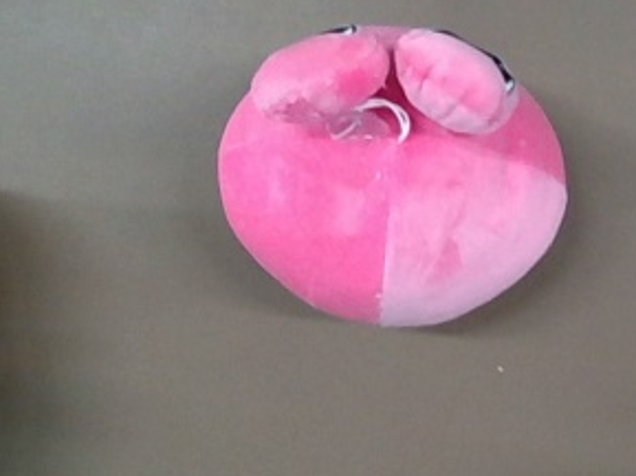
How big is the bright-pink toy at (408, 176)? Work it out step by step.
Real span ≈ 18.2 cm
Edges: (218, 176), (564, 176)
Apparent span = 564 − 218 = 346 px
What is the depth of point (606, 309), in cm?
54.3
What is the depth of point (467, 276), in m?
0.435
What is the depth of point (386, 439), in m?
0.567
